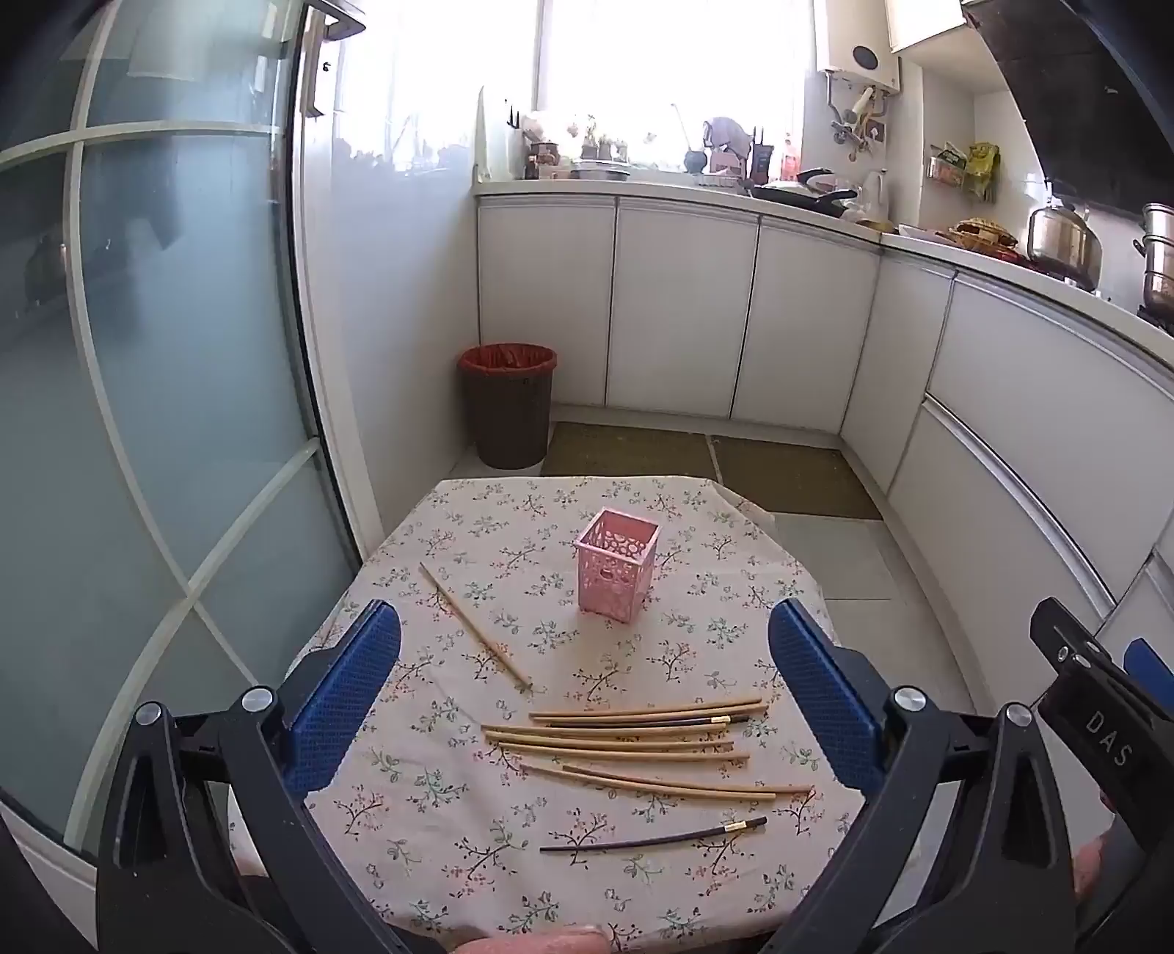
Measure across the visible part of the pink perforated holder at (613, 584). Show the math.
Actual size ~ 12.0 cm
Edge pixels: (597, 612), (627, 514)
Apparent size = sqrt((627 - 597)**2 + (612 - 514)**2) = 102 px
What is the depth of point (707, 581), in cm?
57.0
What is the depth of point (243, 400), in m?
0.344
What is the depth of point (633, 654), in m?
0.474
